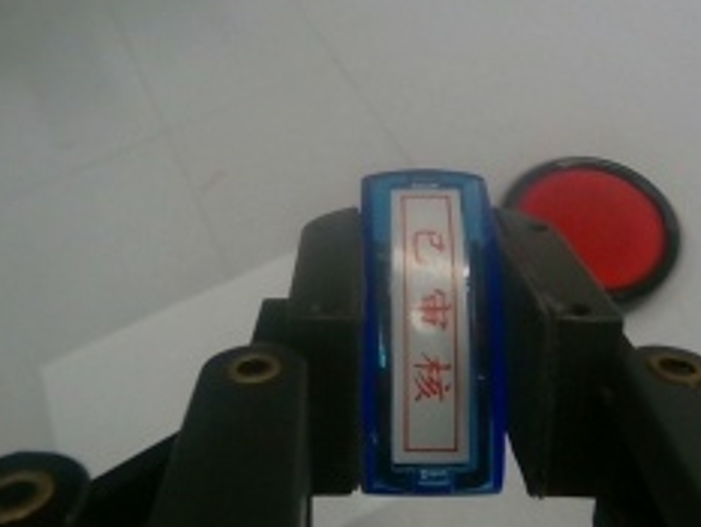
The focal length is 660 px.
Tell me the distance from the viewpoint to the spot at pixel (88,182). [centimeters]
30.6
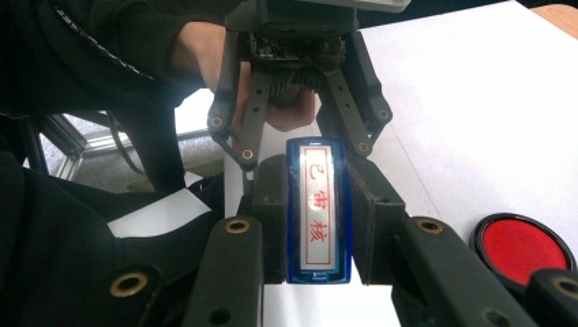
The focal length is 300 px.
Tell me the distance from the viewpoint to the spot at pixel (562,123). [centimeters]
32.0
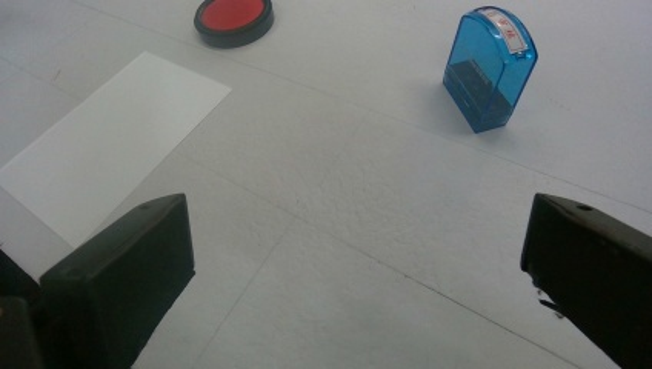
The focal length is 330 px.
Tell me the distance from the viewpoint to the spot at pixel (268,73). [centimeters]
25.9
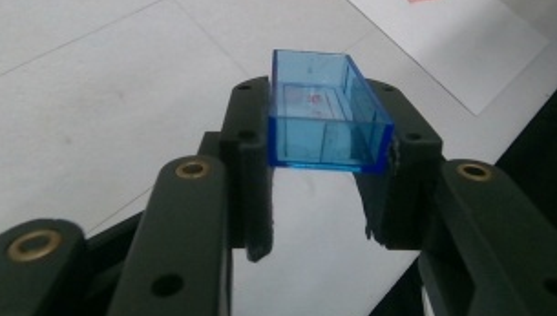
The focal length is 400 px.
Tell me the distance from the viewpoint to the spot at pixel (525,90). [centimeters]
25.5
